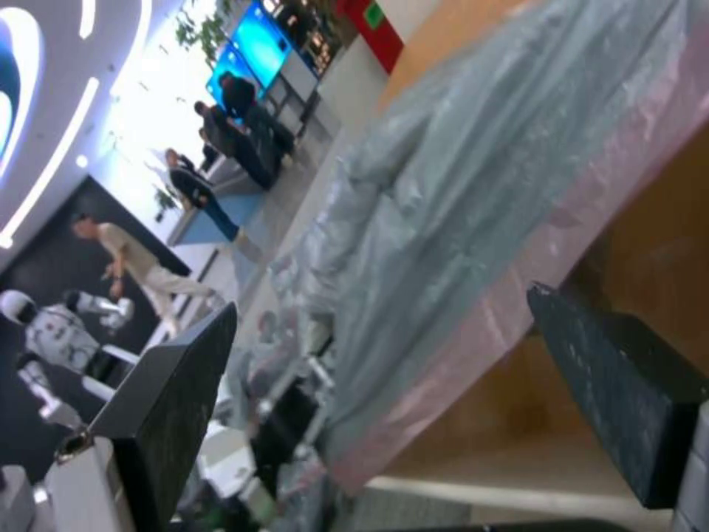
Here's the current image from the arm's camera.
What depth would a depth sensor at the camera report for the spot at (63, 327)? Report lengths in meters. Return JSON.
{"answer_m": 2.14}
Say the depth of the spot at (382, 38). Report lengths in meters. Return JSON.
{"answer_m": 0.94}
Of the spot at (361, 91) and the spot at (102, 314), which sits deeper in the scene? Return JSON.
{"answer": "spot at (102, 314)"}
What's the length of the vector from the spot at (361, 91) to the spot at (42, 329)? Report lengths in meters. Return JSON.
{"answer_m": 2.25}
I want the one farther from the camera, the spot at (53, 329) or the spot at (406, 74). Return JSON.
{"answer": "spot at (53, 329)"}
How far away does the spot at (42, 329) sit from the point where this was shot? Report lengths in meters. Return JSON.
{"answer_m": 2.12}
